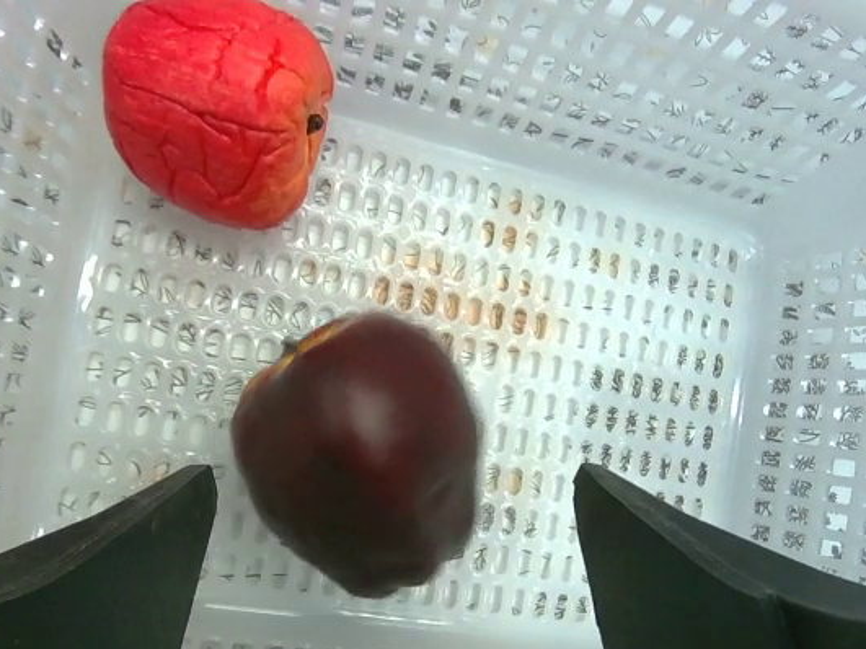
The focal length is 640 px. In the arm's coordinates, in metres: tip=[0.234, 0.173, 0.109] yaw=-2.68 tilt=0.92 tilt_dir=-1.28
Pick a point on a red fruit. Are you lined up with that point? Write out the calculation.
Red fruit: at (353, 432)
Going straight down, the gripper lands at: (380, 475)
Offset right in the image ≈ -0.007 m
Offset up in the image ≈ 0.010 m
Image right, in the arm's axes = (cos(yaw), sin(yaw)) = (cos(-2.68), sin(-2.68)) = (-0.895, -0.445)
Image up, in the arm's axes = (-sin(yaw), cos(yaw)) = (0.445, -0.895)
Move = offset right × image right + offset up × image up = -0.007 × (-0.895, -0.445) + 0.010 × (0.445, -0.895) = (0.011, -0.006) m
New position = tip + move = (0.234, 0.173) + (0.011, -0.006) = (0.245, 0.167) m
Length of the move = √(0.011² + (-0.006)²) = 0.013 m
Lined up (within 0.02 m)? 0.013 < 0.02, so yes
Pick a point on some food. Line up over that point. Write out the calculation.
Food: at (219, 85)
Going straight down, the gripper lands at: (380, 475)
Offset right in the image ≈ -0.042 m
Offset up in the image ≈ 0.101 m
Image right, in the arm's axes = (cos(yaw), sin(yaw)) = (cos(-2.68), sin(-2.68)) = (-0.895, -0.445)
Image up, in the arm's axes = (-sin(yaw), cos(yaw)) = (0.445, -0.895)
Move = offset right × image right + offset up × image up = -0.042 × (-0.895, -0.445) + 0.101 × (0.445, -0.895) = (0.083, -0.072) m
New position = tip + move = (0.234, 0.173) + (0.083, -0.072) = (0.317, 0.101) m
Length of the move = √(0.083² + (-0.072)²) = 0.110 m
Already lined up (within 0.02 m)? 0.110 ≥ 0.02, so no
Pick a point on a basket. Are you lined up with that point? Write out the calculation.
Basket: at (638, 207)
Going straight down, the gripper lands at: (380, 475)
Offset right in the image ≈ 0.124 m
Offset up in the image ≈ 0.104 m
Image right, in the arm's axes = (cos(yaw), sin(yaw)) = (cos(-2.68), sin(-2.68)) = (-0.895, -0.445)
Image up, in the arm's axes = (-sin(yaw), cos(yaw)) = (0.445, -0.895)
Move = offset right × image right + offset up × image up = 0.124 × (-0.895, -0.445) + 0.104 × (0.445, -0.895) = (-0.065, -0.148) m
New position = tip + move = (0.234, 0.173) + (-0.065, -0.148) = (0.169, 0.025) m
Length of the move = √((-0.065)² + (-0.148)²) = 0.162 m
Lined up (within 0.02 m)? 0.162 ≥ 0.02, so no
